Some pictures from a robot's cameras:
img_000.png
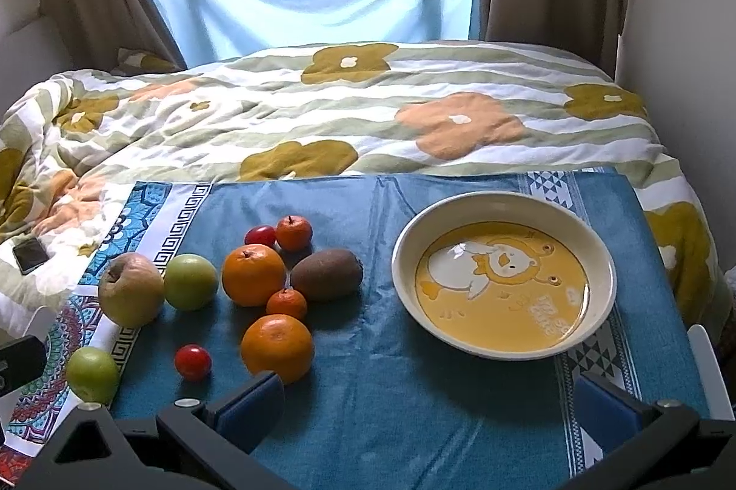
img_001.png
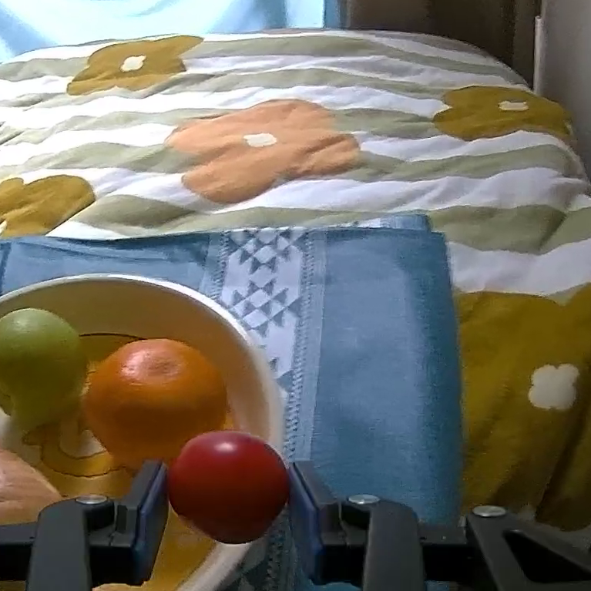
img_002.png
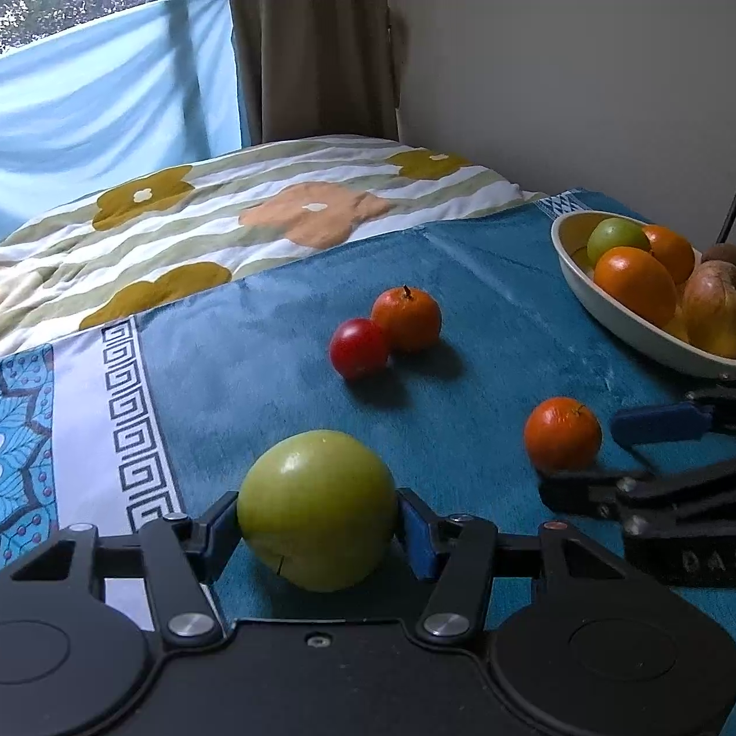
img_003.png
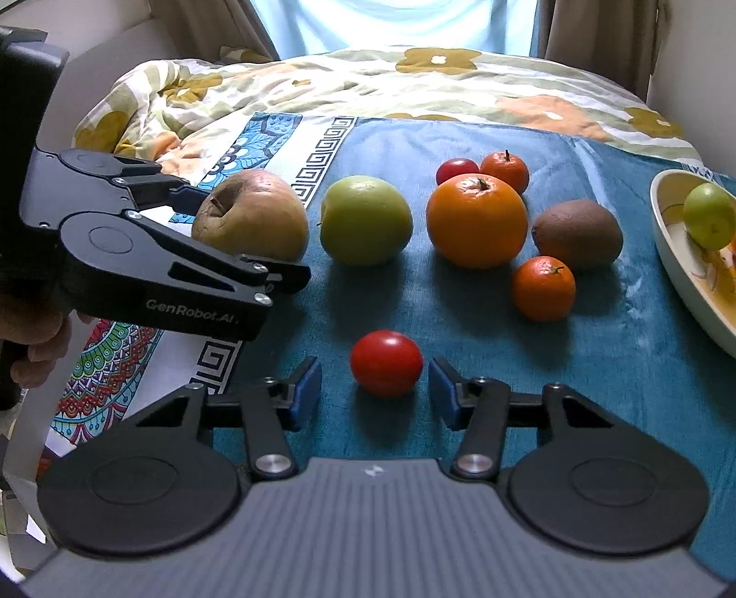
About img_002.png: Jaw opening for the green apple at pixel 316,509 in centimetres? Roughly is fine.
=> 5cm.
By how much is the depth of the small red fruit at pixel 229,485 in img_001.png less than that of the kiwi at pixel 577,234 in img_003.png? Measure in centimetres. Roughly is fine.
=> 5cm.
